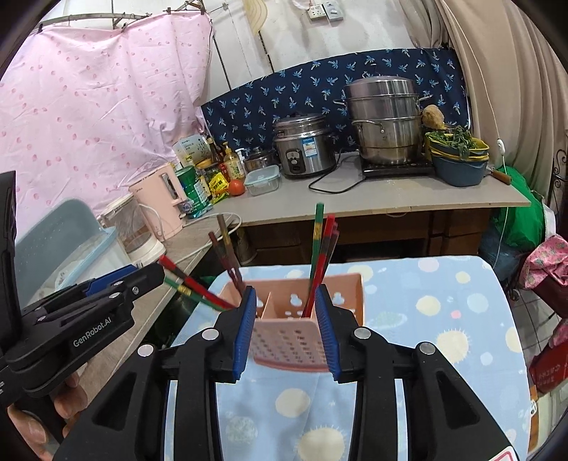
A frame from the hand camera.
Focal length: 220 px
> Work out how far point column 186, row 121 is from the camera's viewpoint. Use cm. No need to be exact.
101cm.
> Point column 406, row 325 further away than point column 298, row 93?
No.
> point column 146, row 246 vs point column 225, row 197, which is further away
Point column 225, row 197.
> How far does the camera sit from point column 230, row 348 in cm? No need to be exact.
7cm.
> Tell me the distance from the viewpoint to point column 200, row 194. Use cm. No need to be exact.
86cm.
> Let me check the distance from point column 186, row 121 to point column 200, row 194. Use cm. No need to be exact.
52cm.
